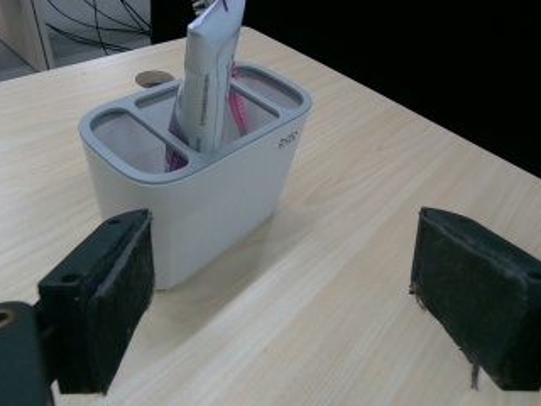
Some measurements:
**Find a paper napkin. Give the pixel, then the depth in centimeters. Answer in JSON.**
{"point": null, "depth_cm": null}

**what's the real distance the spot at (355, 178) to the spot at (291, 115)
I need it in centimeters. Round it. Answer in JSON.**
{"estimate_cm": 17}

**Taking the spot at (431, 278) as the reference, how far behind it is the toothpaste tube seen at (207, 80) in depth (centimeters)? Round it. Answer in JSON.**
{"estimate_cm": 6}

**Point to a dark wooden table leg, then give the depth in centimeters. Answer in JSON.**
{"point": null, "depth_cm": null}

